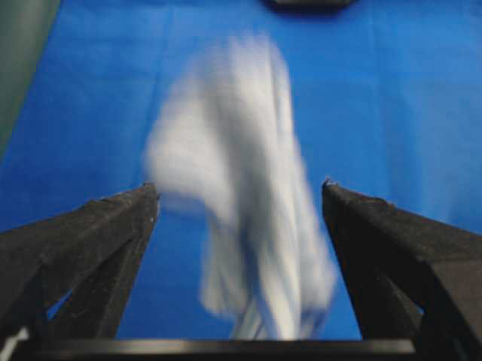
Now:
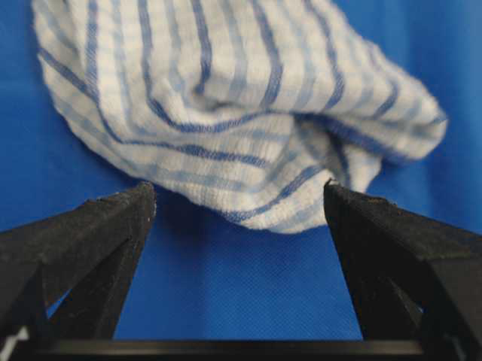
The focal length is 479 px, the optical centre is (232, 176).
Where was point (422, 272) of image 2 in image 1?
on the gripper
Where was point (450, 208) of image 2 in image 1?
hidden
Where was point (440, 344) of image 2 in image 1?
on the gripper
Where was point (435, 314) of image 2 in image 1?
on the gripper
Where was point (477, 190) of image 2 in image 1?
hidden
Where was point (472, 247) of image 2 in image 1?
on the gripper
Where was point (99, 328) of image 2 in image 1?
on the gripper
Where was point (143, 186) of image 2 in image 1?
on the gripper
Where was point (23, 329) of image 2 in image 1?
on the gripper
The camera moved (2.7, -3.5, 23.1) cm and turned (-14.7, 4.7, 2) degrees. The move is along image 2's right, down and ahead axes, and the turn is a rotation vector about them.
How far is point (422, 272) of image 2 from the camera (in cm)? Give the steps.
In image 1: it moves with the camera, so can't triangulate
Depth by eye ≈ 9.1 cm
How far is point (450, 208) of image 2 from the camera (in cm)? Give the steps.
In image 1: hidden, so can't triangulate
Depth by eye ≈ 22.8 cm
